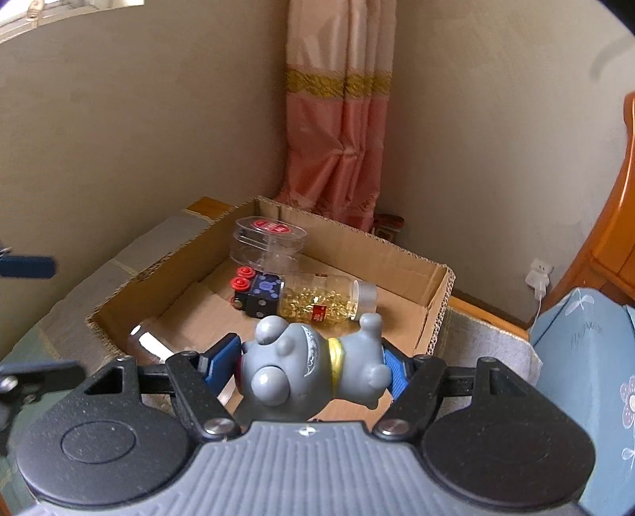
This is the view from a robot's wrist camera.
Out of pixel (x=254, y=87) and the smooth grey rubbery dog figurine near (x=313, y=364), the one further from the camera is pixel (x=254, y=87).
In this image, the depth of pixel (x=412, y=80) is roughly 27.1 inches.
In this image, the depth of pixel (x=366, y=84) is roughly 20.4 inches.
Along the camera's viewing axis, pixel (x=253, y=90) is 21.3 inches out.
